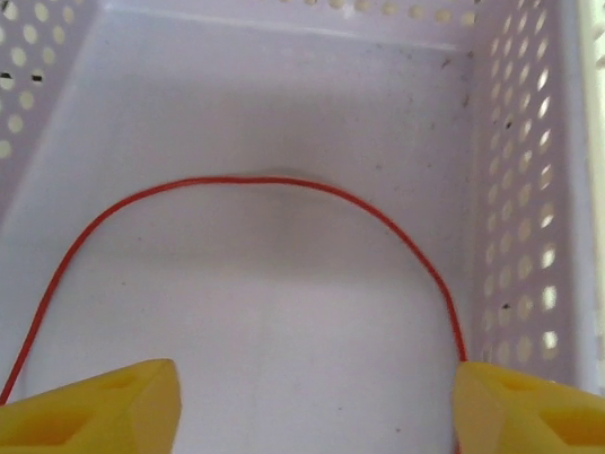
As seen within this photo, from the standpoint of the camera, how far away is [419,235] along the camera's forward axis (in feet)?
0.714

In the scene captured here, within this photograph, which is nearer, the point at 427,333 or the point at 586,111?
the point at 586,111

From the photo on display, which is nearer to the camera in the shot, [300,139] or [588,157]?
[588,157]

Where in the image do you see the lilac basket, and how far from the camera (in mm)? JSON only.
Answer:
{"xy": [515, 150], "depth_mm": 186}

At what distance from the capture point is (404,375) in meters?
0.195

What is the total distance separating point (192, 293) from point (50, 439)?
139 millimetres

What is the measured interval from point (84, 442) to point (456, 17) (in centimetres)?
25.5

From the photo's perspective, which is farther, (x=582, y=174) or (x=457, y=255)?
(x=457, y=255)

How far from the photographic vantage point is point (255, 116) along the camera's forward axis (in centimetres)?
24.5

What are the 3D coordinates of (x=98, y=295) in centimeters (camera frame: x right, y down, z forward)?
(-9.7, 3.2, 21.3)

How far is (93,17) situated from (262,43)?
105mm

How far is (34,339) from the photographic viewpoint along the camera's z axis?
206 mm

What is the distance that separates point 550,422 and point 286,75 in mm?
223

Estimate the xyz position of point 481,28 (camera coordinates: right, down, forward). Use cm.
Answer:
(9.8, -10.9, 24.0)

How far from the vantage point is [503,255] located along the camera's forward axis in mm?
180

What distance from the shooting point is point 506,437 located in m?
0.071

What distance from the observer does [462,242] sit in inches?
8.48

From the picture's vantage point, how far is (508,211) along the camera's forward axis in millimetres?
185
